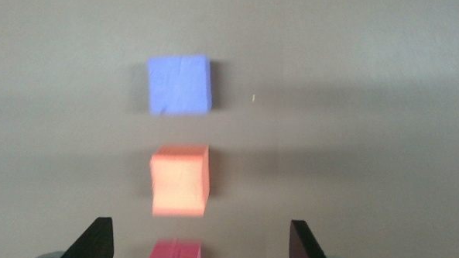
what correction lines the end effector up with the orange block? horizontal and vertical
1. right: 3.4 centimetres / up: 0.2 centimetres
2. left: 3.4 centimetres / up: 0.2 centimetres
2. left: 3.4 centimetres / up: 0.2 centimetres
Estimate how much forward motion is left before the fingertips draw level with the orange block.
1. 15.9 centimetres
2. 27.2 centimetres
1. 15.9 centimetres
